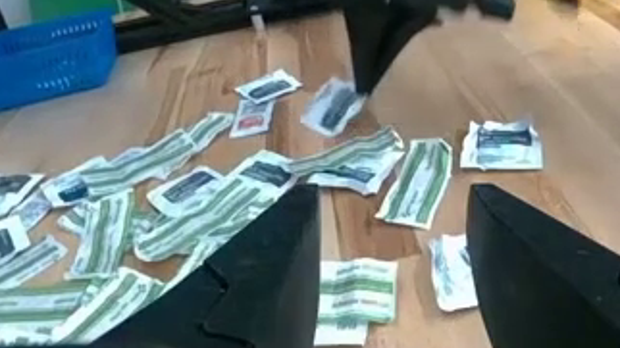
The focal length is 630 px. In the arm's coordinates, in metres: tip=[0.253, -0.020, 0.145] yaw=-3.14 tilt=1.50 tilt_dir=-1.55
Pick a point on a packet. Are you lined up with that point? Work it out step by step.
Packet: pixel (335, 110)
Where the gripper would land if lowered straight down: below the picture
Gap right in the picture ~ -0.044 m
Gap up in the picture ~ 0.358 m
Picture right, in the arm's axes = (cos(yaw), sin(yaw)) = (cos(-3.14), sin(-3.14)) = (-1.000, -0.002)
Picture up, in the arm's axes = (-sin(yaw), cos(yaw)) = (0.002, -1.000)
Move = gap right * picture right + gap up * picture up = -0.044 * (-1.000, -0.002) + 0.358 * (0.002, -1.000) = (0.045, -0.358) m
New position = tip + move = (0.253, -0.020) + (0.045, -0.358) = (0.298, -0.378) m
Distance to move = sqrt(0.045**2 + (-0.358)**2) = 0.361 m
Lined up (within 0.02 m)? 0.361 >= 0.02, so no
